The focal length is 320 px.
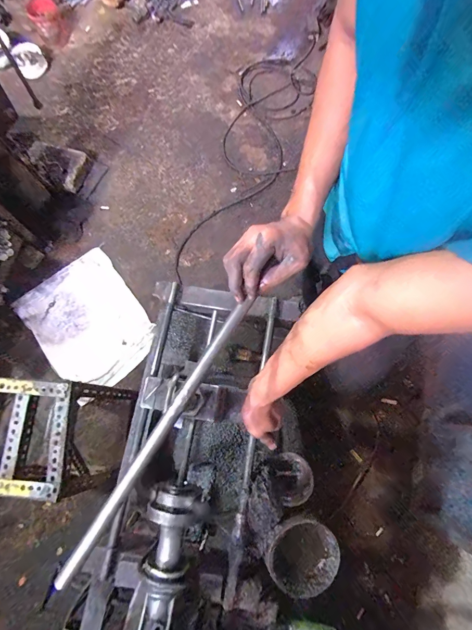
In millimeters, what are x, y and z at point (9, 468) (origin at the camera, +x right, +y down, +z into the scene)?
(-511, 345, 712)

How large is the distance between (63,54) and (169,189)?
1.128 meters

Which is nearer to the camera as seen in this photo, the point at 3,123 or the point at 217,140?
the point at 3,123

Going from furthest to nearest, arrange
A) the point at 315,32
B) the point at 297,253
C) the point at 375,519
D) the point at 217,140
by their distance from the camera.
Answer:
1. the point at 315,32
2. the point at 217,140
3. the point at 375,519
4. the point at 297,253

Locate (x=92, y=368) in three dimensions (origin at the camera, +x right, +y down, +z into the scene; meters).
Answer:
(-0.582, 0.218, 1.284)

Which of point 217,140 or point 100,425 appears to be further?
point 217,140

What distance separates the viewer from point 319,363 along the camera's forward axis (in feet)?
1.374

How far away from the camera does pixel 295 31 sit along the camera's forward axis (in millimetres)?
1841

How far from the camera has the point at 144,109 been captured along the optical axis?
169.4 cm

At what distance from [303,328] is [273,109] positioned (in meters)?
1.687

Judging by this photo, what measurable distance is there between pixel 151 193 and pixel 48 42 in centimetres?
116.5

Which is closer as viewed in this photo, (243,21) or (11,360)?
(11,360)

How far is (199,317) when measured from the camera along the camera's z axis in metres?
0.691

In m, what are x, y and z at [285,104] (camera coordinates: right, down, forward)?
(0.266, -1.119, 1.678)

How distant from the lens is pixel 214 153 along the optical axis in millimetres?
1611

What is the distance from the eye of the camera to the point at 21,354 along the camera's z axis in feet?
4.226

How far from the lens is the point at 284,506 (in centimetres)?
56.5

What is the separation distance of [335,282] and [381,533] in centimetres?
120.6

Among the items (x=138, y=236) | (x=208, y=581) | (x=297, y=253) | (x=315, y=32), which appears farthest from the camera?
(x=315, y=32)

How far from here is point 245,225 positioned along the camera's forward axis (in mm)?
1485

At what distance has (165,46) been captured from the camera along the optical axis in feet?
5.940

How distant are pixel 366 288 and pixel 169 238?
1285mm

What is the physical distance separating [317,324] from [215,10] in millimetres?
2398
